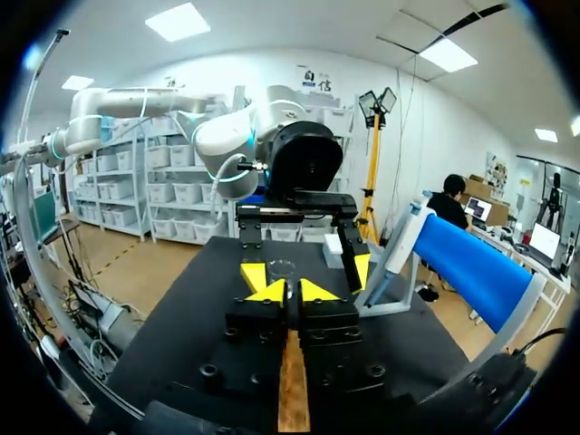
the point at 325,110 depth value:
5.4 ft
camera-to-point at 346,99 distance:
6.8 ft
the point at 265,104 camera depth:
0.9 ft
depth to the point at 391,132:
7.1 ft
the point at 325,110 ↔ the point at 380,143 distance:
3.2 ft
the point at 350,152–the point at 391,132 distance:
2.5 ft
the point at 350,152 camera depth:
6.8 ft
